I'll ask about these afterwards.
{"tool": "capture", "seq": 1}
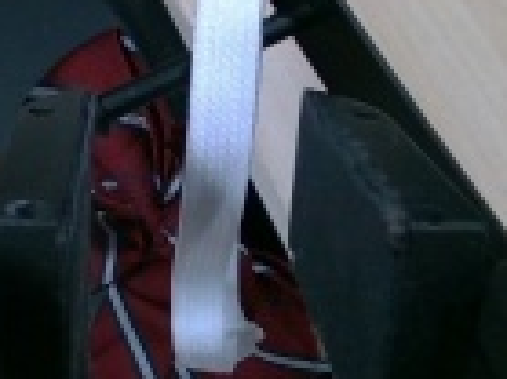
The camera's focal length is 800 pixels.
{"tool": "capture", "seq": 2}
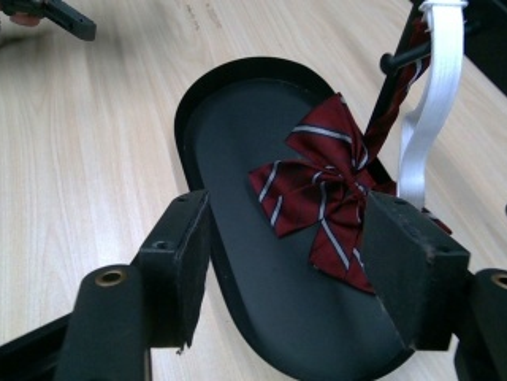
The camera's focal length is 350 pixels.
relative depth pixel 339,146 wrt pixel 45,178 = -7.7 centimeters
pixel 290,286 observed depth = 27.0 centimeters
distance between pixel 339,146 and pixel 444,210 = 12.4 centimeters
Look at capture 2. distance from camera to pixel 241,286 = 27.1 centimeters
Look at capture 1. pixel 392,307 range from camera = 7.6 centimeters
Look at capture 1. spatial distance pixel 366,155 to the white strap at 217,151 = 4.5 centimeters
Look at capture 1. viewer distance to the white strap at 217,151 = 12.8 centimeters
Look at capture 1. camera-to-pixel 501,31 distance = 36.4 centimeters
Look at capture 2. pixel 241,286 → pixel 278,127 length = 15.7 centimeters
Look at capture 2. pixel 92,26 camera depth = 31.1 centimeters
